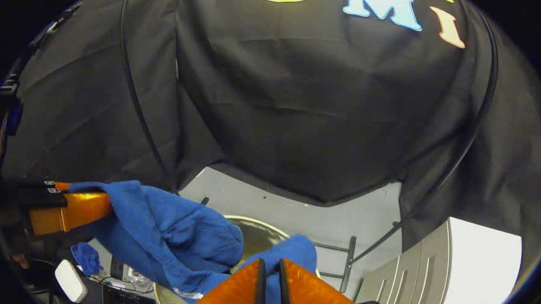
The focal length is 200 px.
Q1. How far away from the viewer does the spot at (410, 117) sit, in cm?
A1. 75.5cm.

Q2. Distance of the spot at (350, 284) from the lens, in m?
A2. 0.634m.

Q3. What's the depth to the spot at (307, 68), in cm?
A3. 75.6cm.

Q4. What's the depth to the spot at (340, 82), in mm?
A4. 747mm.

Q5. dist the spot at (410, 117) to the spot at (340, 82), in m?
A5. 0.400m.

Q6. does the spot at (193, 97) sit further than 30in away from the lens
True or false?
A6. True.

